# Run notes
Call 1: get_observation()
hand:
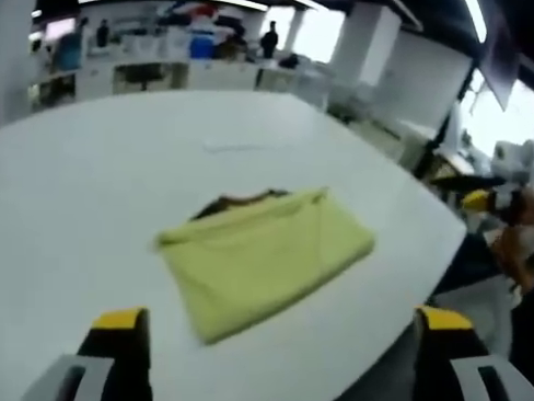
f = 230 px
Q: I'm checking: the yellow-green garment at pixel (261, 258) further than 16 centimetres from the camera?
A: yes
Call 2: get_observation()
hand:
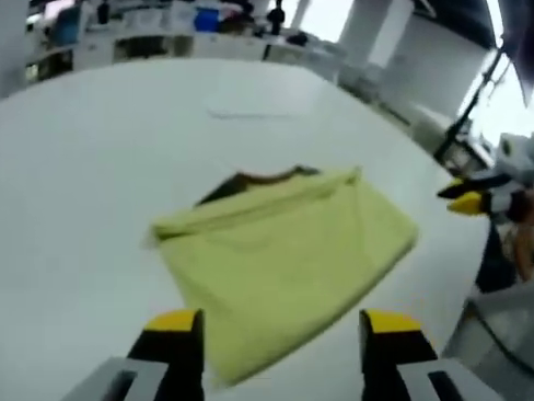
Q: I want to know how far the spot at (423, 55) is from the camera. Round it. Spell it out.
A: three hundred seventeen centimetres
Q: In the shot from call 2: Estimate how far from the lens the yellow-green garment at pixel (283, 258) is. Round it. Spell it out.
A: twenty-five centimetres
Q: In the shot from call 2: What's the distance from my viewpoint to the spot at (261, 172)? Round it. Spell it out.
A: thirty-seven centimetres
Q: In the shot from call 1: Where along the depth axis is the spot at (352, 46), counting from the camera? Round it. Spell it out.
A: three hundred sixty-two centimetres
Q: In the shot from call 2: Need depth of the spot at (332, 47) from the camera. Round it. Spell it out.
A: two hundred thirty-six centimetres
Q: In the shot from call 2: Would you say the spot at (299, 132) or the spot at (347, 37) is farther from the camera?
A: the spot at (347, 37)
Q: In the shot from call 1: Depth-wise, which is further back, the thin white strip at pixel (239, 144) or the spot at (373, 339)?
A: the thin white strip at pixel (239, 144)
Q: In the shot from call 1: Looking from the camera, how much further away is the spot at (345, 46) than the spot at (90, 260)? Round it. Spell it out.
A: three hundred forty-eight centimetres
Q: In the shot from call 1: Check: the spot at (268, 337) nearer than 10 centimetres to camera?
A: no
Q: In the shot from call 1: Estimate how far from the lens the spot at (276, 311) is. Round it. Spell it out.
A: twenty-nine centimetres
